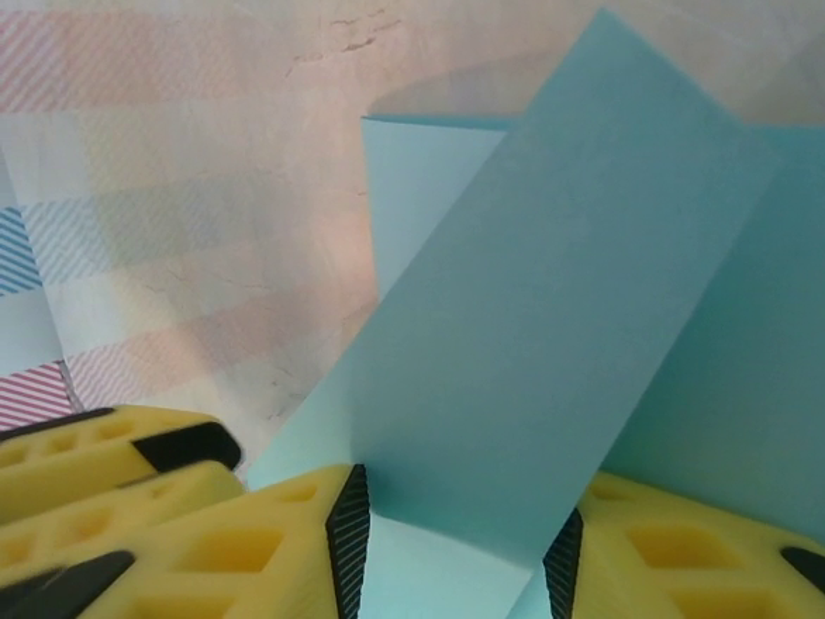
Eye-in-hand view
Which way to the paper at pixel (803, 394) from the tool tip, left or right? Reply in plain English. The paper at pixel (803, 394) lies to the gripper's right.
